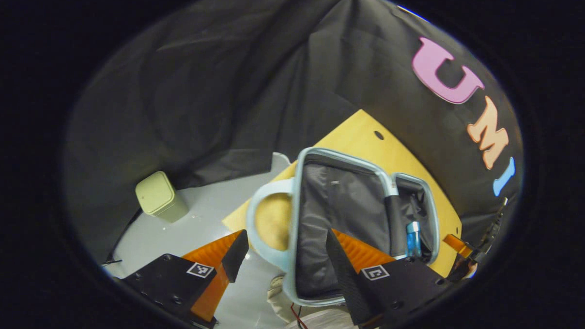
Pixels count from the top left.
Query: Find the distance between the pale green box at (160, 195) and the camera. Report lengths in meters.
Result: Close to 0.525 meters.
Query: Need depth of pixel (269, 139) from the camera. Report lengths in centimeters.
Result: 89.3 centimeters.
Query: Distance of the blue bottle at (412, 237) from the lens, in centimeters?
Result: It's roughly 29.5 centimeters from the lens.
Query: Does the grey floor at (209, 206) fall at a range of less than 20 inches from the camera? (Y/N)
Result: N.
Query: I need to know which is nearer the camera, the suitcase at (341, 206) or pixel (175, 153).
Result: The closer one is the suitcase at (341, 206).
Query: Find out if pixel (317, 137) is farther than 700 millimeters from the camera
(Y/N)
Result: Y.
